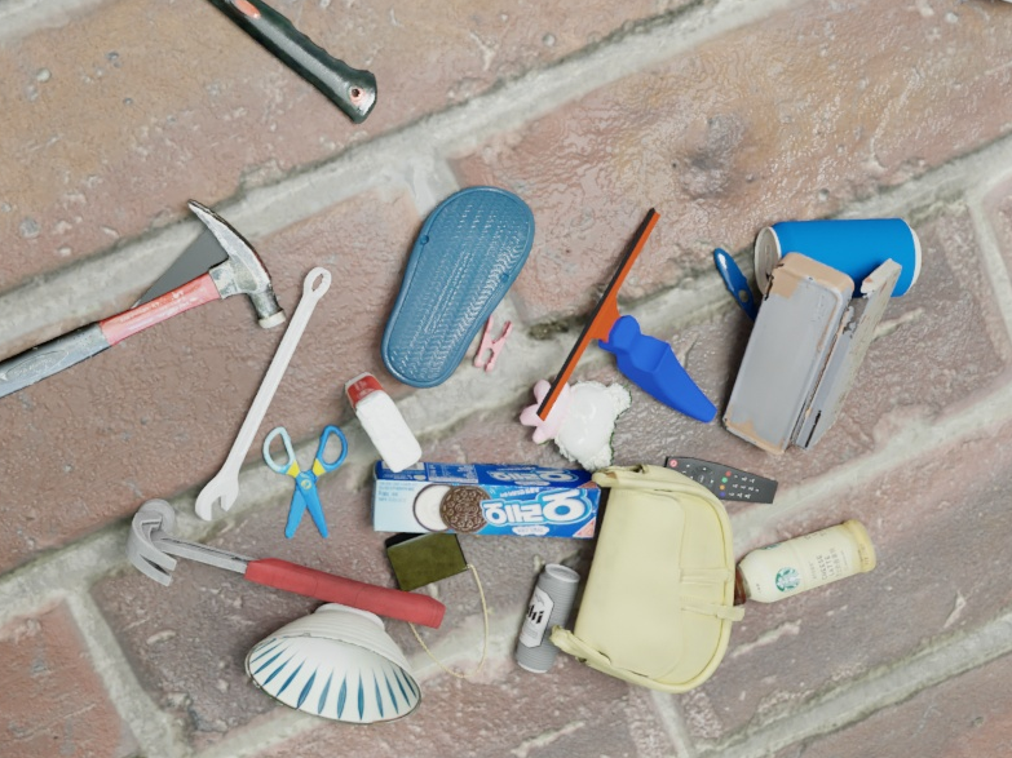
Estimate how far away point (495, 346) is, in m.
1.172
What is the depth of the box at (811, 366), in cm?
116.7
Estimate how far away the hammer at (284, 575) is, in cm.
115.1
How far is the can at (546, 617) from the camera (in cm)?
123.4
